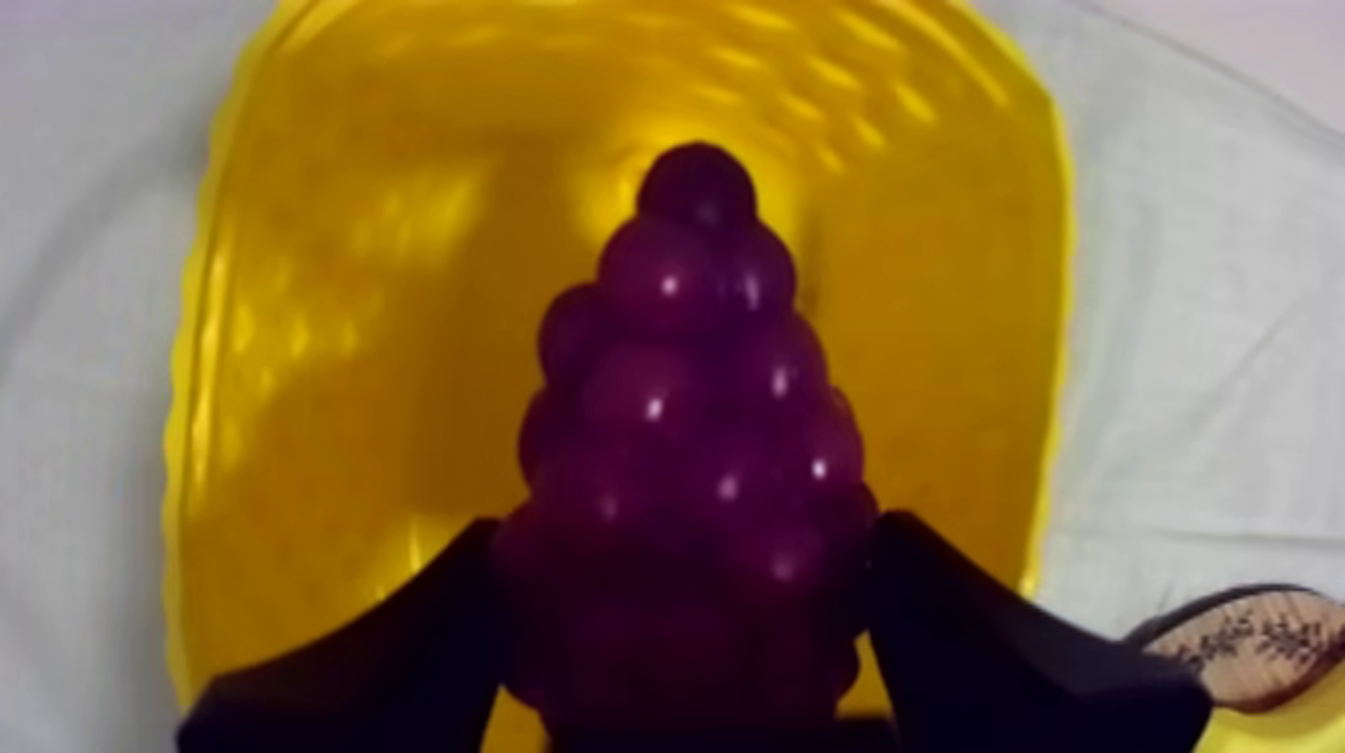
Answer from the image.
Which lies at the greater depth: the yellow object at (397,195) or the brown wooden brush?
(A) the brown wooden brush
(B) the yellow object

A

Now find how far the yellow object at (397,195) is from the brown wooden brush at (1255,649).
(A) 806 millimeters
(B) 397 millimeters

B

